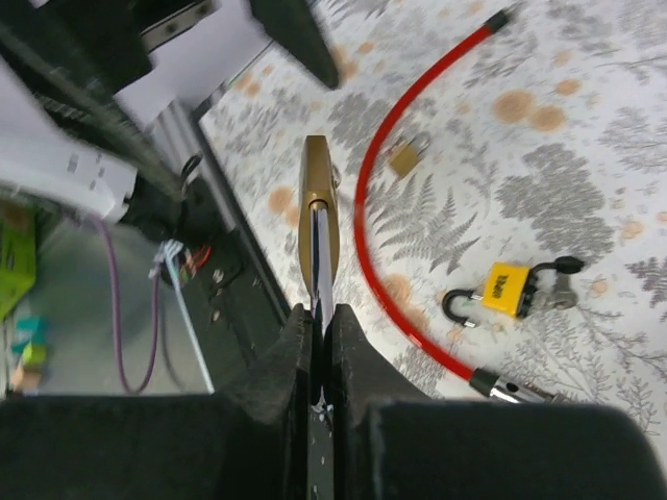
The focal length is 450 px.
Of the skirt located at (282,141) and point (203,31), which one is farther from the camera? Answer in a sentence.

I can't spot any skirt.

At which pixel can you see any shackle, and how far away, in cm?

(322,260), 14.3 cm

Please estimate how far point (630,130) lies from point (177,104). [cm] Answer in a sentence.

It comes to 69.2 cm.

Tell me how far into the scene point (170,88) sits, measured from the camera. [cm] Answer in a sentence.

It's about 80.1 cm away.

